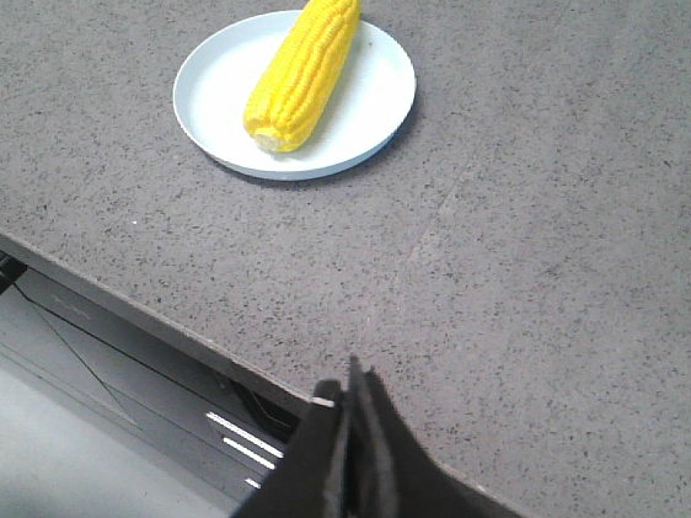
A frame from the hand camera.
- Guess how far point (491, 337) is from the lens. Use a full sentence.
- The camera depth at point (491, 337) is 14.2 in.
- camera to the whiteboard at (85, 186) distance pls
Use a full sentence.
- I can't see the whiteboard here.
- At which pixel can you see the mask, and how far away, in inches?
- The camera can't see the mask from here.
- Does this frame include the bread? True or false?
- False
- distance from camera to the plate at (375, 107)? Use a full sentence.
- In camera coordinates, the plate at (375, 107) has a depth of 18.5 in.
